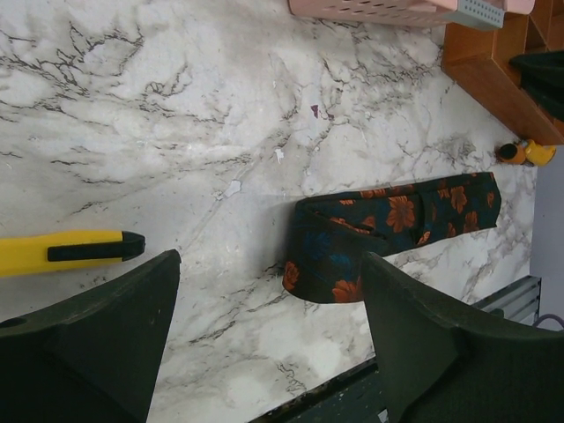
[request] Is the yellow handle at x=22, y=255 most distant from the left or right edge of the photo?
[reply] right
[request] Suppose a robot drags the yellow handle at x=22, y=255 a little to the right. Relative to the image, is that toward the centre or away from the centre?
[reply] toward the centre
